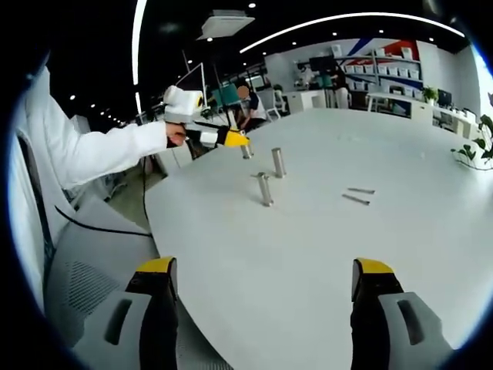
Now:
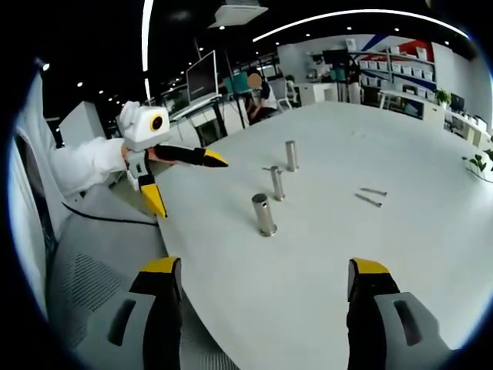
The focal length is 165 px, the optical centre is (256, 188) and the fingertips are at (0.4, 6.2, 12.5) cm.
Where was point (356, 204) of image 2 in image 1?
[345, 204]
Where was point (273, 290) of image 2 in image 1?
[267, 291]
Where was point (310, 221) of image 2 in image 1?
[300, 223]
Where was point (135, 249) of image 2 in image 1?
[129, 258]
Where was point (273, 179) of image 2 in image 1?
[260, 185]
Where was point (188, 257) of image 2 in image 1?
[181, 261]
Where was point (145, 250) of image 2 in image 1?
[139, 258]
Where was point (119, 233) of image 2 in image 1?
[114, 243]
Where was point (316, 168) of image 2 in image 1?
[304, 172]
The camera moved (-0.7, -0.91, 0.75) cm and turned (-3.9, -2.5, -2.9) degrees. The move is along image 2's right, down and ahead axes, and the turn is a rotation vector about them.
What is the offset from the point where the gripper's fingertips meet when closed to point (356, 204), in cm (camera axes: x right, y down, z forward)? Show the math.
Match in image 1: (345, 204)
Lens distortion: too large to triangulate
Depth ≈ 23.0 cm
Right of the camera ≈ 16.3 cm
Down from the camera ≈ 2.5 cm
Offset = (right, down, depth) - fingertips = (16.3, 2.5, 23.0) - (0.4, 6.2, 12.5) = (15.9, -3.7, 10.5) cm
Is that point where the fingertips would close? no
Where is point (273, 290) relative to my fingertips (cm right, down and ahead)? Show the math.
Match in image 1: (267, 291)
Lens distortion: too large to triangulate
Depth ≈ 16.2 cm
Right of the camera ≈ 2.0 cm
Down from the camera ≈ 11.7 cm
Offset = (right, down, depth) - fingertips = (2.0, 11.7, 16.2) - (0.4, 6.2, 12.5) = (1.6, 5.5, 3.7) cm
Is that point where the fingertips would close? no
